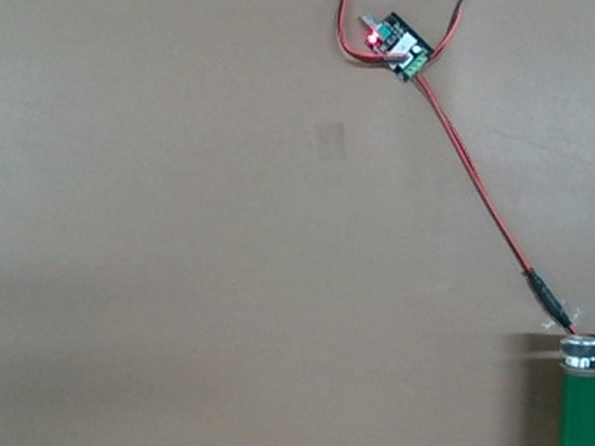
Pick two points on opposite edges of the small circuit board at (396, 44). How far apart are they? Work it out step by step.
True size ≈ 6.2 cm
Opposite edges: (367, 17), (421, 67)
Size in the image = √((421 − 367)² + (67 − 17)²) = 74 px
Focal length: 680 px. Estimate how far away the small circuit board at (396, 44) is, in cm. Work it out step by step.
Depth = focal length × true size ÷ size in the image = 680 × 6.2 ÷ 74 = 57.0 cm
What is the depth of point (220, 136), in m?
0.574
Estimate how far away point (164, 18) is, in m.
0.567
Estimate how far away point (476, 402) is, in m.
0.594
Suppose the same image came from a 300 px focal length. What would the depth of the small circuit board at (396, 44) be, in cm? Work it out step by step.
Depth = focal length × true size ÷ size in the image = 300 × 6.2 ÷ 74 = 25.1 cm
